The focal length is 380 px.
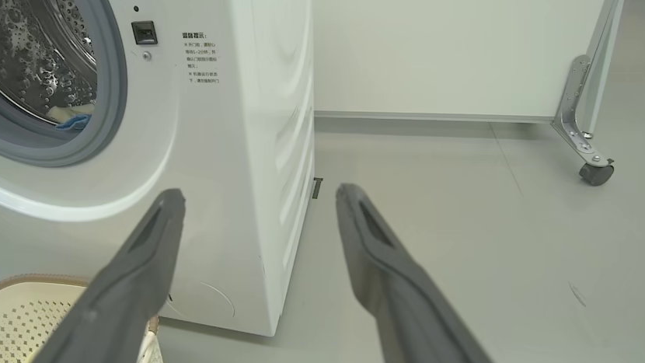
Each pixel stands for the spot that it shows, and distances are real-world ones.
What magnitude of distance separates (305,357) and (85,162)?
415 millimetres

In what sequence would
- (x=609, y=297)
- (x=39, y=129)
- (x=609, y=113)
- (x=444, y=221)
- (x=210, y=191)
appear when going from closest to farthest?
(x=210, y=191) < (x=39, y=129) < (x=609, y=297) < (x=444, y=221) < (x=609, y=113)

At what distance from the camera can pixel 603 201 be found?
0.887 m

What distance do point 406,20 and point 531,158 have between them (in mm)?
456

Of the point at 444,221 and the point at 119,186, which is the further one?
the point at 444,221

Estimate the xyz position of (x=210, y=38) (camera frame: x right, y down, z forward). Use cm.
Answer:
(-9.4, -12.2, 31.3)

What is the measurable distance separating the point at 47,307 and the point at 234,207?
0.367 meters

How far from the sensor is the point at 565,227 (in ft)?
2.721

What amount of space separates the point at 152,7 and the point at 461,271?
0.652 metres

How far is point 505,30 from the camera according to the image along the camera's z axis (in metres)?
0.923

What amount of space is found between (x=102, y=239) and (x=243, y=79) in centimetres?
33.0

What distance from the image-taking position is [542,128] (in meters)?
1.139

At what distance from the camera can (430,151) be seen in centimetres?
105.4

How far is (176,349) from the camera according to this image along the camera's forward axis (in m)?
0.592

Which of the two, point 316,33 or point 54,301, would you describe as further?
point 316,33

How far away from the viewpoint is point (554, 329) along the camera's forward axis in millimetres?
648

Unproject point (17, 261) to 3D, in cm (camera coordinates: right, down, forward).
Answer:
(-49.7, 13.5, 57.5)

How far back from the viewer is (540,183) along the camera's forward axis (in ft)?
3.094

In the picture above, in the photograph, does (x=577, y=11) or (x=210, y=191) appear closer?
(x=210, y=191)

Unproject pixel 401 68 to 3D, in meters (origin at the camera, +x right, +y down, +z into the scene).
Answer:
(0.196, -0.281, 0.986)

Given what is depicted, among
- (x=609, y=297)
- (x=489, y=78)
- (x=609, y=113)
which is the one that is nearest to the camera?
(x=609, y=297)

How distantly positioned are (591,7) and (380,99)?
48.4 cm

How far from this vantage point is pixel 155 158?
419 millimetres
